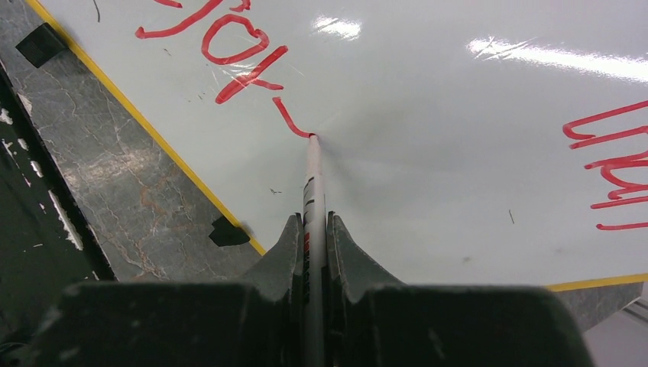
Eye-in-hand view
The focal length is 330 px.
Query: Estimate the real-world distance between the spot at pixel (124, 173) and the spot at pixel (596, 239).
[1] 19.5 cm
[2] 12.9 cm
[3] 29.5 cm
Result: [3] 29.5 cm
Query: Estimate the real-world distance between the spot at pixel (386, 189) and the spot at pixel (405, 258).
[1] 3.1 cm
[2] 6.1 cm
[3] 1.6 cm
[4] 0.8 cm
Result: [2] 6.1 cm
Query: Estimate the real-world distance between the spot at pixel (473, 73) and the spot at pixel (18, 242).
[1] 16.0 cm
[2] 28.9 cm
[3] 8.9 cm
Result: [2] 28.9 cm
